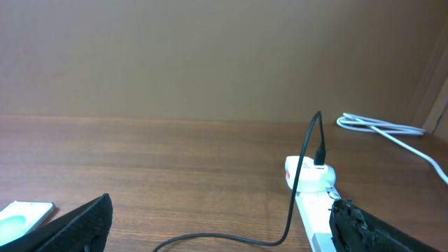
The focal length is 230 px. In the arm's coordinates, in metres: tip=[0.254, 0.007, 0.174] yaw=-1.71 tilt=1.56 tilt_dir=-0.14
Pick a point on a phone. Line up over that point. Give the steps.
Phone: at (24, 214)
Going straight down, the gripper lands: below the picture
Offset right in the picture ≈ -0.274 m
Offset up in the picture ≈ 0.162 m
Picture right, in the arm's axes = (cos(yaw), sin(yaw)) = (cos(-1.71), sin(-1.71)) = (-0.139, -0.990)
Picture up, in the arm's axes = (-sin(yaw), cos(yaw)) = (0.990, -0.139)
Move = offset right * picture right + offset up * picture up = -0.274 * (-0.139, -0.990) + 0.162 * (0.990, -0.139) = (0.198, 0.249) m
Goal = tip + move = (0.254, 0.007) + (0.198, 0.249) = (0.452, 0.256) m
Length of the move = sqrt(0.198^2 + 0.249^2) = 0.318 m
Lined up to begin with (within 0.02 m)? 0.318 >= 0.02, so no
